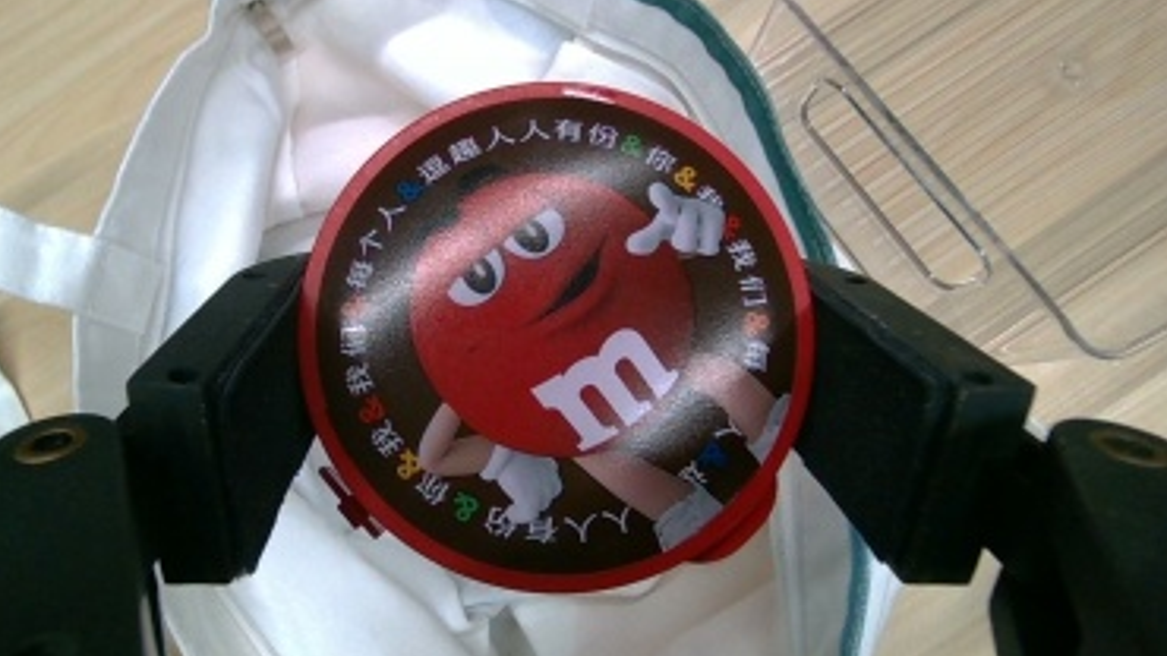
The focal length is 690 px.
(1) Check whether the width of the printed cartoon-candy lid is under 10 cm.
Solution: yes
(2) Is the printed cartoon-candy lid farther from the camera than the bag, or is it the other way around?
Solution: the bag
